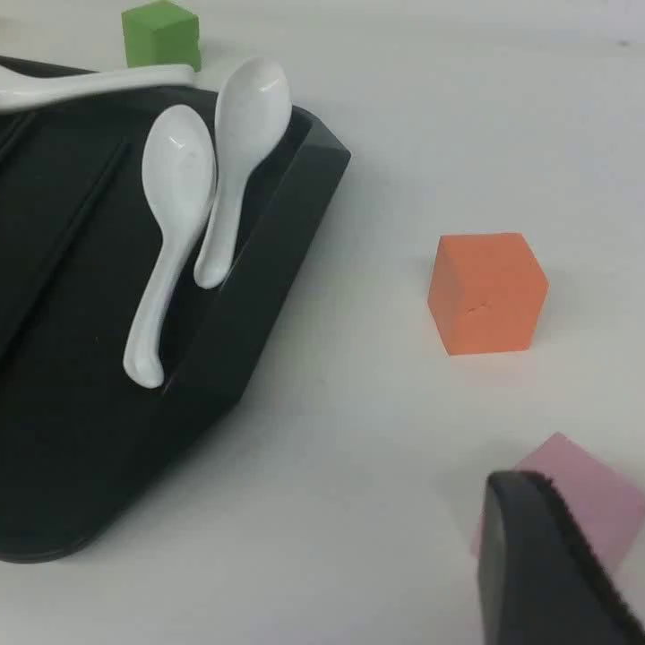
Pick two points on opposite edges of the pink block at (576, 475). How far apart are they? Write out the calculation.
Actual span ≈ 3.6 cm
Opposite edges: (545, 440), (635, 540)
Span in the image = sqrt((635 - 545)^2 + (540 - 440)^2) = 135 px
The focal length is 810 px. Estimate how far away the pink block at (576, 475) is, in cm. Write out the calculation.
Depth = focal length * actual span / span in the image = 810 * 3.6 / 135 = 21.6 cm
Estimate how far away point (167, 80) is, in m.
0.437
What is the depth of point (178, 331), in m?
0.312
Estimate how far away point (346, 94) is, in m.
0.489
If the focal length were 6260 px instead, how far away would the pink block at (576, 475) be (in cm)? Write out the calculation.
Depth = focal length * actual span / span in the image = 6260 * 3.6 / 135 = 166.9 cm
